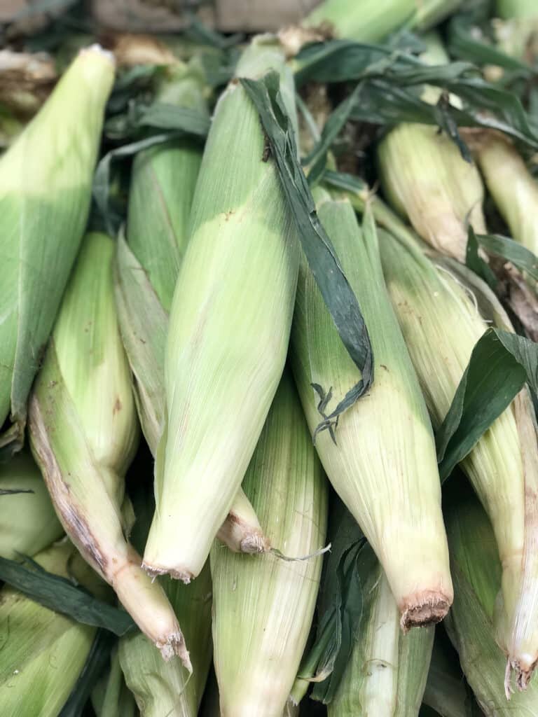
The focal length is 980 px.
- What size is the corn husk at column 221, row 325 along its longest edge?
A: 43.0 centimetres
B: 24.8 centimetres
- B
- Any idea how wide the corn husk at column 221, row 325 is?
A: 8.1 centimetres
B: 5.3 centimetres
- B
